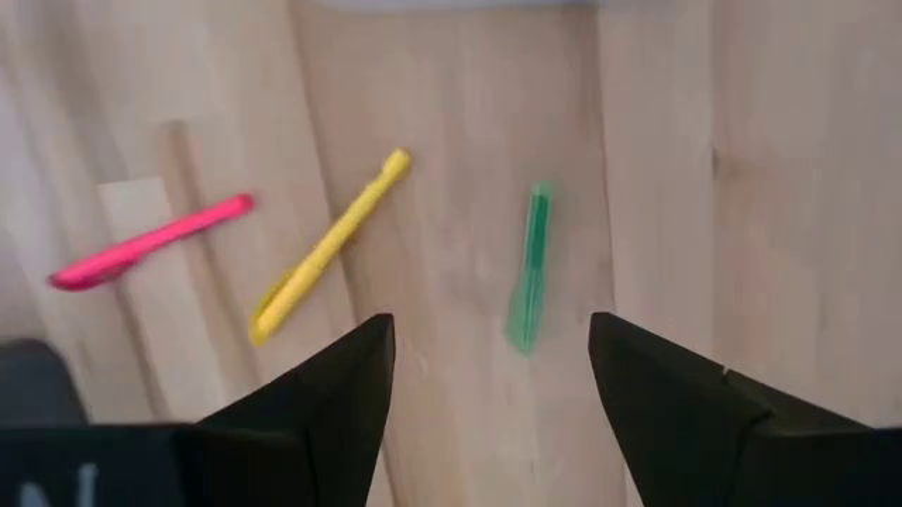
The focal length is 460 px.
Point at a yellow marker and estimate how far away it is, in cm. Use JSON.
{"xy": [283, 296], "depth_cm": 24.3}
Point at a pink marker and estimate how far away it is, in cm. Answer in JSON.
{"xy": [95, 269], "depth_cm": 25.6}
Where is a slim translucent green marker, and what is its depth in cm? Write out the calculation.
Location: (524, 316)
Opposite edges: (518, 349), (548, 185)
Size in the image = sqrt((548 - 518)^2 + (349 - 185)^2) = 167 px
Physical size: about 8.7 cm
Distance from the camera = focal length * physical size / size in the image = 460 * 8.7 / 167 = 24.0 cm
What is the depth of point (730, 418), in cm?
6.1
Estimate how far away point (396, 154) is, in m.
0.218
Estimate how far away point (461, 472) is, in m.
0.266
